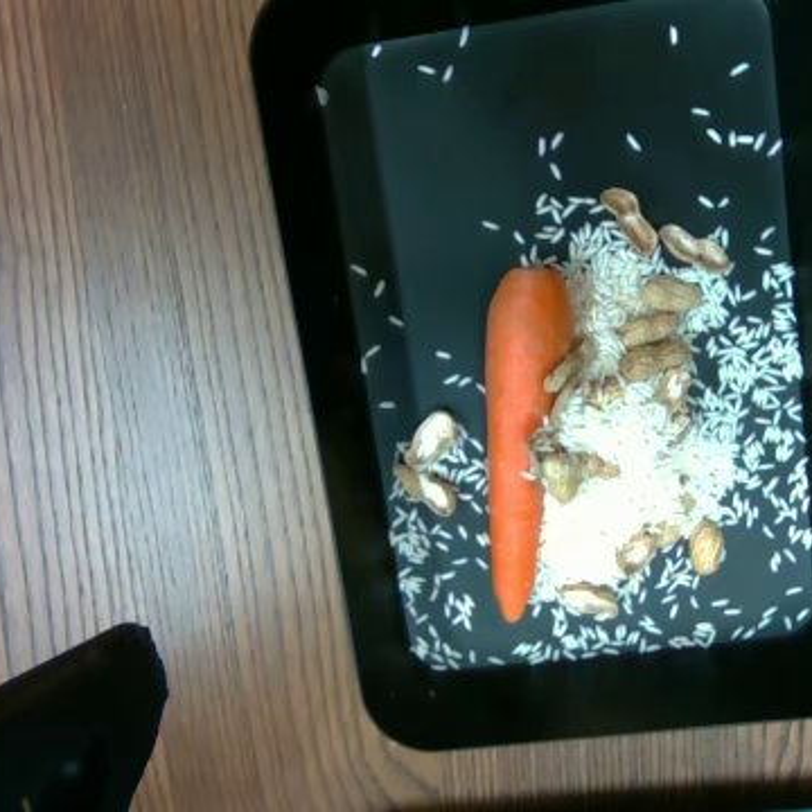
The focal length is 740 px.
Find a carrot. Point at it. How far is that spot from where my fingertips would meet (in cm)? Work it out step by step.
Where the fingertips would meet: pixel (505, 668), depth: about 9.5 cm
Carrot: pixel (533, 314), depth: about 25.5 cm
Ahead = object depth - fingertip depth = 25.5 - 9.5 = 16.0 cm
Right of the fingertips: about 0.8 cm
Down from the fingertips: about -6.7 cm
Total distance = sqrt(ahead^2 + right^2 + down^2) = sqrt(16.0^2 + 0.8^2 + (-6.7)^2) = 17.4 cm
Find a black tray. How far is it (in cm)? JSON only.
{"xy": [783, 677], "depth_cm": 29.5}
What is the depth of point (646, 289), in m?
0.27
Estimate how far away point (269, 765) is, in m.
0.32
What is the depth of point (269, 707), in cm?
31.5
